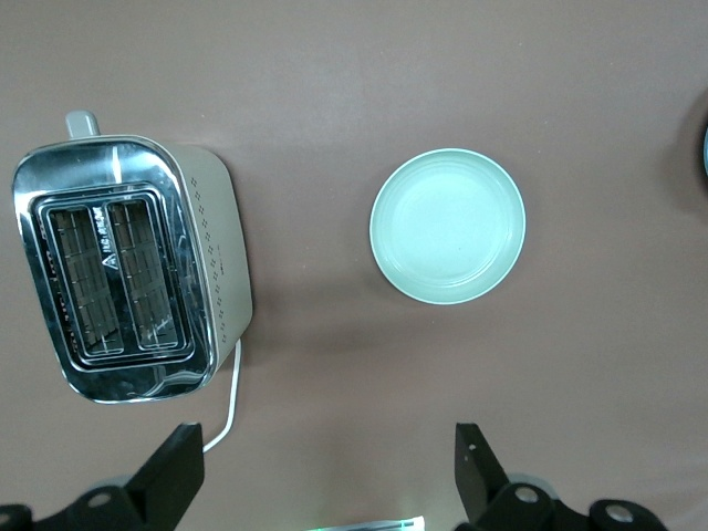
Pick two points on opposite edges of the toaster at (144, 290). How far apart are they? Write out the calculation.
Actual span ≈ 24.6 cm
Opposite edges: (109, 135), (169, 397)
Apparent span = √((169 - 109)² + (397 - 135)²) = 269 px
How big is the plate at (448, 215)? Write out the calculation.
Actual span ≈ 20.0 cm
Opposite edges: (447, 148), (447, 303)
Apparent span = 303 - 148 = 155 px
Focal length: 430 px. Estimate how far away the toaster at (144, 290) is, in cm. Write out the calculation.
Distance = focal length × actual span / apparent span = 430 × 24.6 / 269 = 39.3 cm
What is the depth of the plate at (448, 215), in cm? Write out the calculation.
Distance = focal length × actual span / apparent span = 430 × 20.0 / 155 = 55.5 cm
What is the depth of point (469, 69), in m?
0.526
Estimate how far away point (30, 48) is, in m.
0.511
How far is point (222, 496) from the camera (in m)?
0.649
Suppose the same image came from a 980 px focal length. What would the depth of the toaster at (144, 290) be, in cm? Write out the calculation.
Distance = focal length × actual span / apparent span = 980 × 24.6 / 269 = 89.6 cm
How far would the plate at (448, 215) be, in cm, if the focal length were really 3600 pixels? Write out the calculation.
Distance = focal length × actual span / apparent span = 3600 × 20.0 / 155 = 464.5 cm
